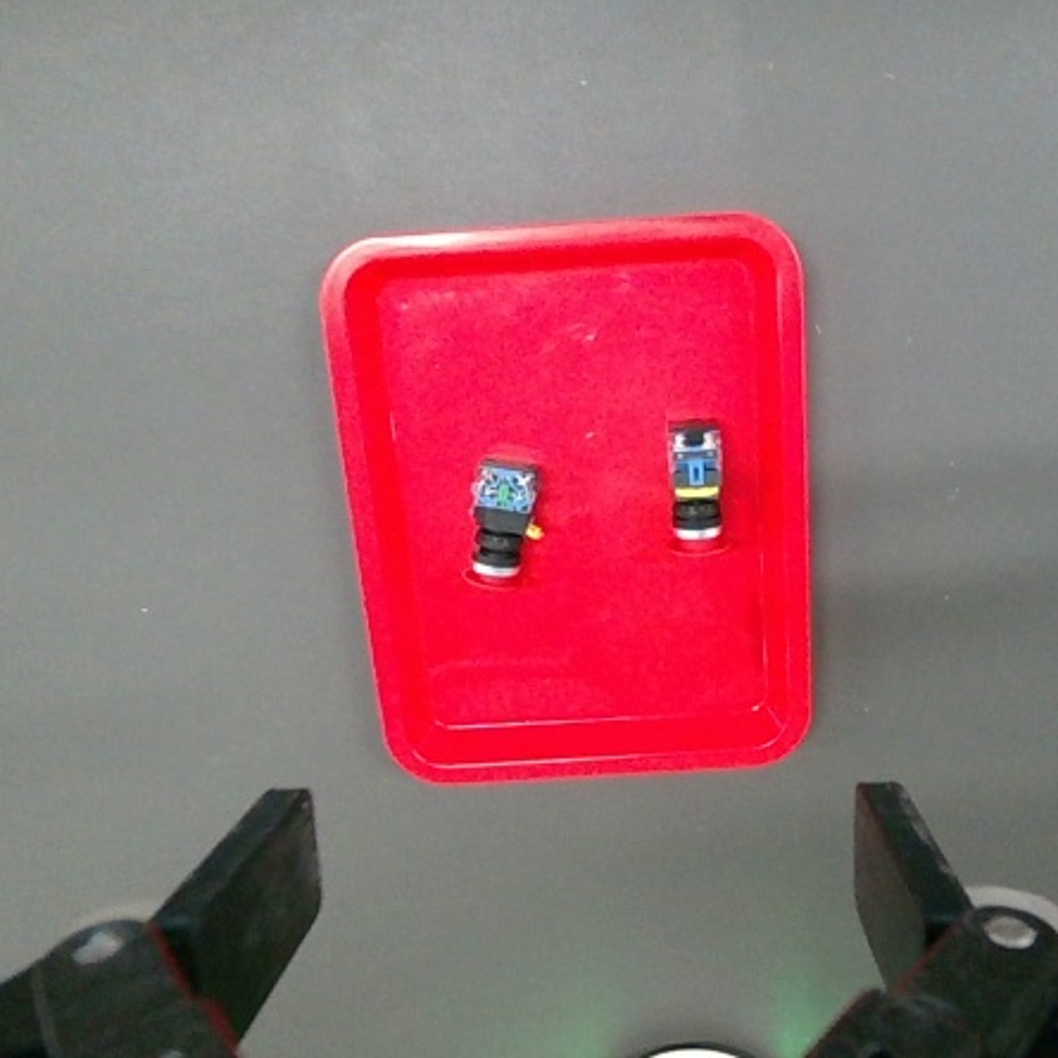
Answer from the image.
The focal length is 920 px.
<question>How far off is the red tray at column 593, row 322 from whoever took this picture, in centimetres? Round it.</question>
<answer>Around 53 centimetres.</answer>
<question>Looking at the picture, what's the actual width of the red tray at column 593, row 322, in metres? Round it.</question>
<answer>It's about 0.27 metres across.</answer>
